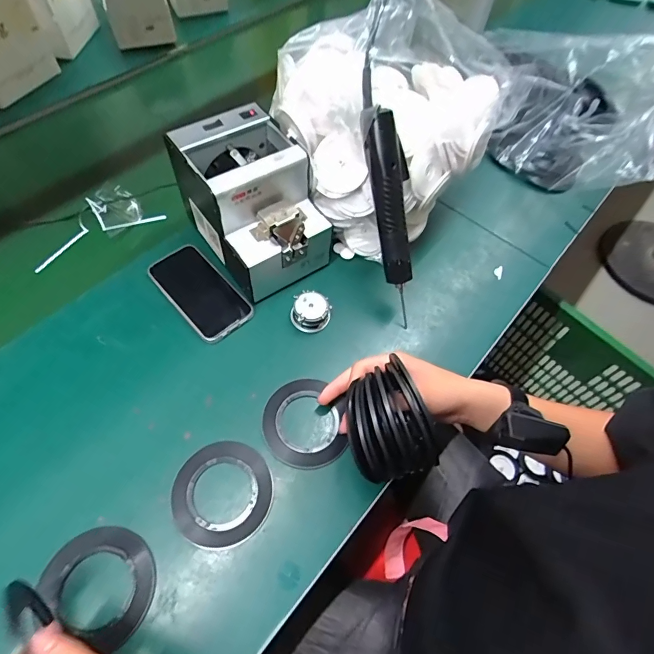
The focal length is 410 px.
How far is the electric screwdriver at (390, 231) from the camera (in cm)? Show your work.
Edges: (375, 109), (407, 327)
Real span parallel to the image plane ~ 26.7 cm
Apparent span = sqrt((407 - 375)**2 + (327 - 109)**2) = 220 px
Depth = focal length * real span / apparent span = 410 * 26.7 / 220 = 49.8 cm
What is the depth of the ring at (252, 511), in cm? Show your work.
Edges: (222, 441), (222, 548)
Real span parallel to the image plane ~ 11.1 cm
Apparent span = 548 - 441 = 107 px
Depth = focal length * real span / apparent span = 410 * 11.1 / 107 = 42.5 cm
